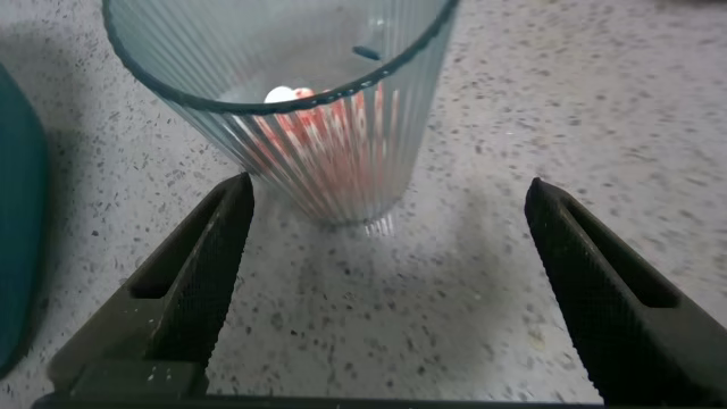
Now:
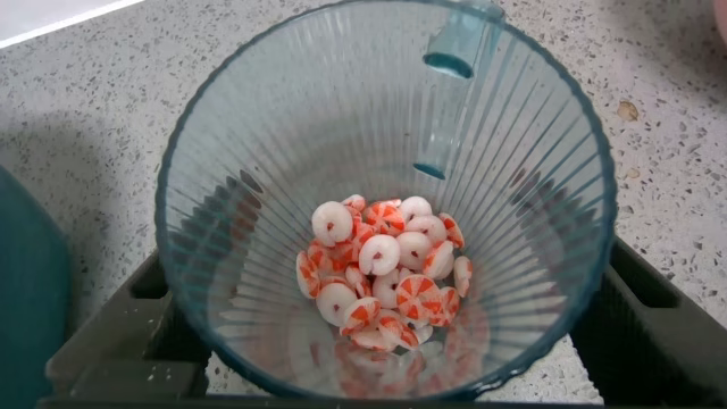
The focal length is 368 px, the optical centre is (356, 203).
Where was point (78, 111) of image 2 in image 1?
[46, 20]
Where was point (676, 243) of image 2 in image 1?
[582, 97]
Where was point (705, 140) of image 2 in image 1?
[611, 16]
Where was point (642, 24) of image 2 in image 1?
out of view
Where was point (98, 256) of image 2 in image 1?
[73, 141]
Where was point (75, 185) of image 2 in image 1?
[47, 84]
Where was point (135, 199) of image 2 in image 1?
[106, 91]
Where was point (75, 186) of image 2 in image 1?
[47, 85]
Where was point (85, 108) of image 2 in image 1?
[52, 17]
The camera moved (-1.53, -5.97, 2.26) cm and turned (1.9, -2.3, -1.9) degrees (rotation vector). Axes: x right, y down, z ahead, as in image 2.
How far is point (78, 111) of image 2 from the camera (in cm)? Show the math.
Same point in image 1: (46, 20)
Lens distortion: small
With the camera's turn undone = (46, 20) rotated by (-1.9, 2.3, 1.9) degrees = (81, 31)
Parallax in y = 31 - 111 = -80 px
Pixels from centre = 31 - 203 = -172 px
Depth = (focal length × move down - pixels from centre × move ahead) / parallax = (368 × (-5.97) - (-172) × 2.26) / (-80) = (-2196.96 - (-388.72)) / (-80) = -1808.24 / (-80) = 22.6 cm
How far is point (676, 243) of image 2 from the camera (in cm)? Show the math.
Same point in image 1: (582, 97)
Lens distortion: small
With the camera's turn undone = (582, 97) rotated by (-1.9, 2.3, 1.9) degrees = (604, 115)
Parallax in y = 115 - 243 = -128 px
Pixels from centre = 115 - 203 = -88 px
Depth = (focal length × move down - pixels from centre × move ahead) / parallax = (368 × (-5.97) - (-88) × 2.26) / (-128) = (-2196.96 - (-198.88)) / (-128) = -1998.08 / (-128) = 15.6 cm
